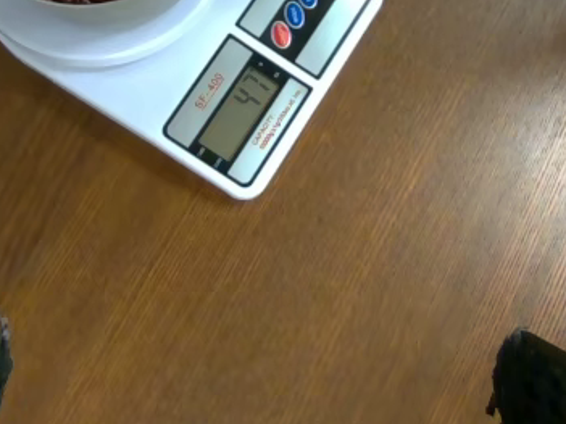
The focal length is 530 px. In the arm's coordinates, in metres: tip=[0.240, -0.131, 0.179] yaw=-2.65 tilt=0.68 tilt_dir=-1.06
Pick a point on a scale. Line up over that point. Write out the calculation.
Scale: at (212, 74)
Going straight down, the gripper lands at: (263, 311)
Gap right in the picture: about -0.028 m
Gap up in the picture: about 0.125 m
Picture right, in the arm's axes = (cos(yaw), sin(yaw)) = (cos(-2.65), sin(-2.65)) = (-0.882, -0.472)
Picture up, in the arm's axes = (-sin(yaw), cos(yaw)) = (0.472, -0.882)
Move = gap right * picture right + gap up * picture up = -0.028 * (-0.882, -0.472) + 0.125 * (0.472, -0.882) = (0.084, -0.097) m
Goal = tip + move = (0.240, -0.131) + (0.084, -0.097) = (0.324, -0.228) m
Distance to move = sqrt(0.084^2 + (-0.097)^2) = 0.128 m
Lined up before the move (within 0.02 m)? 0.128 >= 0.02, so no
